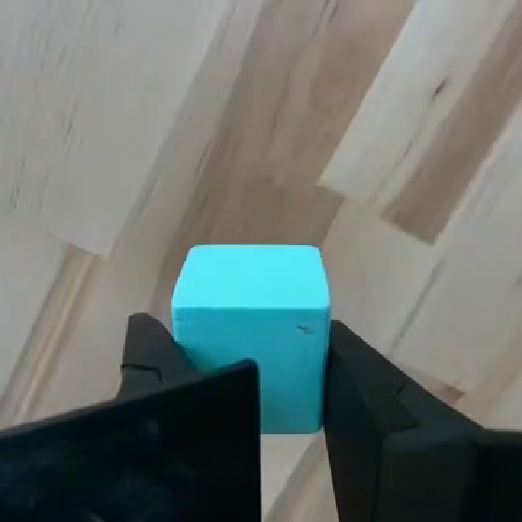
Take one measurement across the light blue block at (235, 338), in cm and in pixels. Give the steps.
Physical size ≈ 2.9 cm
Edges: (174, 338), (328, 338)
Size in pixels = 328 − 174 = 154 px
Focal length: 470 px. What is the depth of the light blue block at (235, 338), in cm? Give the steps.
Distance = focal length × physical size / size in pixels = 470 × 2.9 / 154 = 8.9 cm
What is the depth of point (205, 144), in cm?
12.7
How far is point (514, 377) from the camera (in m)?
0.169
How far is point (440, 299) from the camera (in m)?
0.154
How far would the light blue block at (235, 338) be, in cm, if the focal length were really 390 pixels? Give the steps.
Distance = focal length × physical size / size in pixels = 390 × 2.9 / 154 = 7.3 cm
